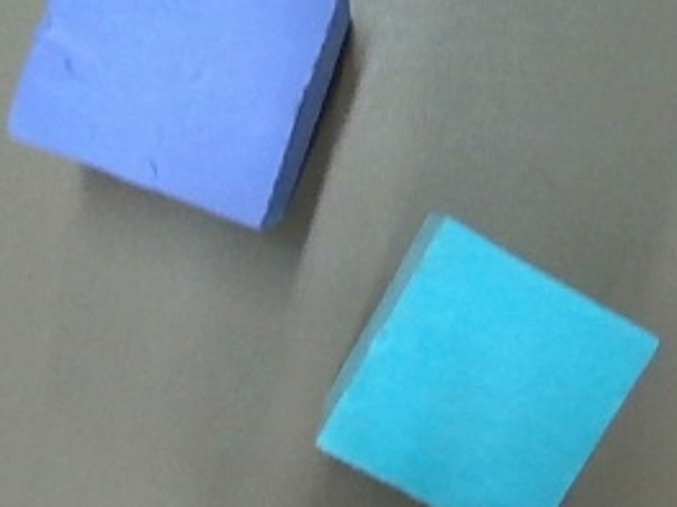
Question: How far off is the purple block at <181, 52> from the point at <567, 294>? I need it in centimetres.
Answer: ~10.1 cm

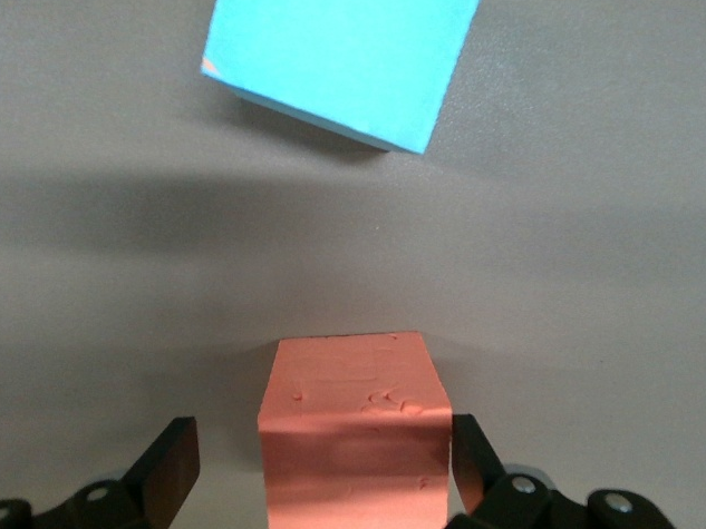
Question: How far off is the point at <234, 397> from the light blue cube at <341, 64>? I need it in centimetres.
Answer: ~14.9 cm

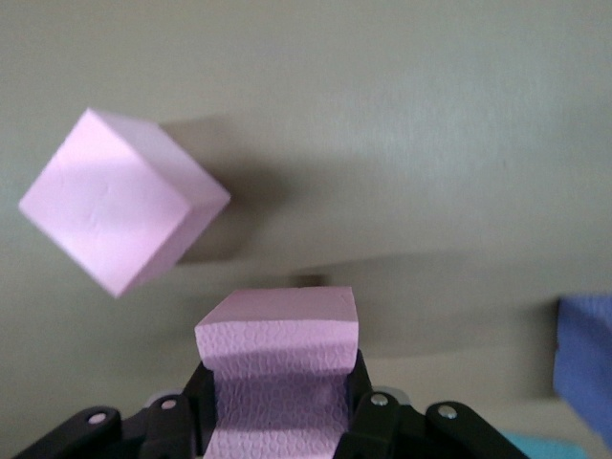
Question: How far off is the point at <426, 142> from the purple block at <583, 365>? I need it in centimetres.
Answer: ~14.5 cm

